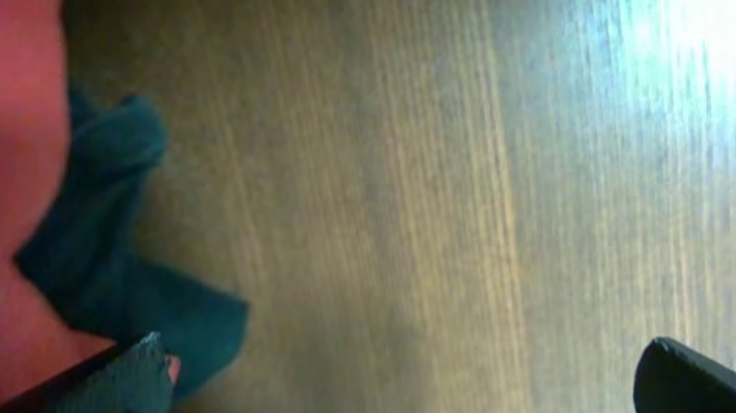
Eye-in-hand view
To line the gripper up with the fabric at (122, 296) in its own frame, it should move 103 mm left and 46 mm down.
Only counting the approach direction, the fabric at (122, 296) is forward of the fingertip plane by 77 mm.
